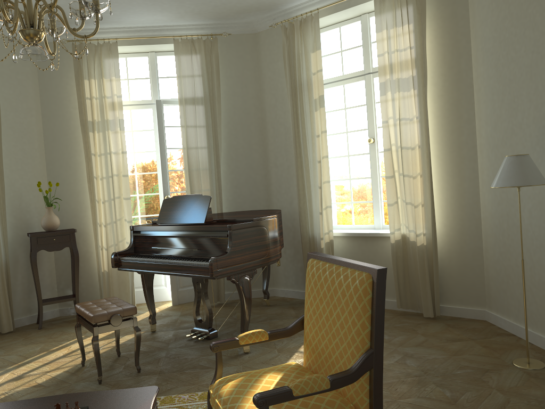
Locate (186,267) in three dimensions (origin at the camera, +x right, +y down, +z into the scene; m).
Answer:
(-0.75, 0.55, 4.11)

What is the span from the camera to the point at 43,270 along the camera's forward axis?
5.94m

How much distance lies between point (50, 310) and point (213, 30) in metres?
4.14

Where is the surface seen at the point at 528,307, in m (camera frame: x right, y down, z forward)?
(2.15, 0.86, 3.96)

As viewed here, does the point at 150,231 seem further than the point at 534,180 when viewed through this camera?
Yes

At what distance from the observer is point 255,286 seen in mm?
6308

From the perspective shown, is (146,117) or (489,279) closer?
(489,279)

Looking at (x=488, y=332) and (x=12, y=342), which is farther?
(x=12, y=342)

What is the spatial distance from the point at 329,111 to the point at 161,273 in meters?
2.98

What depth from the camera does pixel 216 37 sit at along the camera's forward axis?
6171 mm

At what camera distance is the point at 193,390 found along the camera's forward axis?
11.4 feet

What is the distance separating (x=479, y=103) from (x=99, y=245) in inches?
182

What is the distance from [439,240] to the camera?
487 cm

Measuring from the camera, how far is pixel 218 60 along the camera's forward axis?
19.7 ft

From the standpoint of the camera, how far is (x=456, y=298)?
4803 millimetres

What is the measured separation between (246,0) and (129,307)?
3620 millimetres

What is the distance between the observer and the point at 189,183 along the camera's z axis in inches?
234

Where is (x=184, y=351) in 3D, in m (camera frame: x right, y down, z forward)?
(-0.81, 1.36, 4.35)

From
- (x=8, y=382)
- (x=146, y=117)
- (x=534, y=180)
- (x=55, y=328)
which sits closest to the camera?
(x=534, y=180)

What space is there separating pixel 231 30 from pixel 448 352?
461cm

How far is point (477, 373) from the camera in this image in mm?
3416

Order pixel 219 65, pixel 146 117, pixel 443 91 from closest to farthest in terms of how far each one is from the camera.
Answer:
pixel 443 91 < pixel 219 65 < pixel 146 117

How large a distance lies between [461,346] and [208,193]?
3.47 metres
